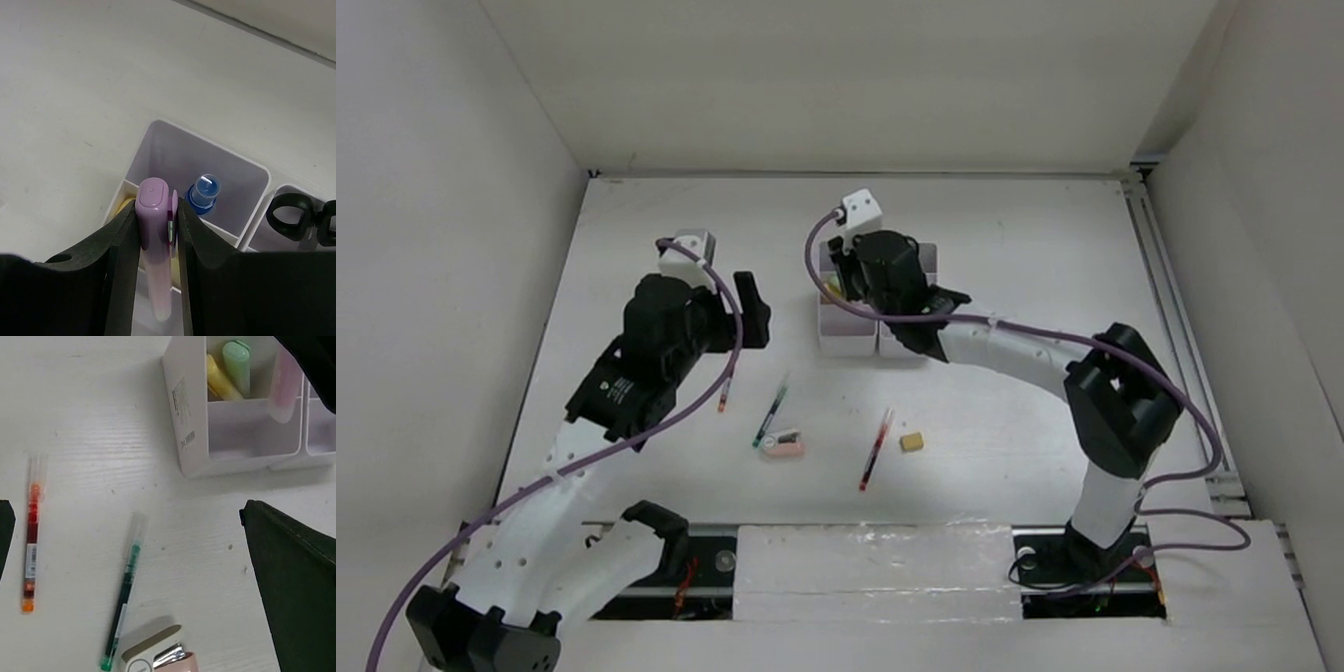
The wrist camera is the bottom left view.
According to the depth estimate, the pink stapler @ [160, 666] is 326 mm from the camera.
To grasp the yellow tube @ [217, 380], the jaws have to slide right.
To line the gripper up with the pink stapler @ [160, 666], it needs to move 21 mm to the right.
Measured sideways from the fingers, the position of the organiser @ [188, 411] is 48 mm to the right.
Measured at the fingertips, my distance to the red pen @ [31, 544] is 220 mm.
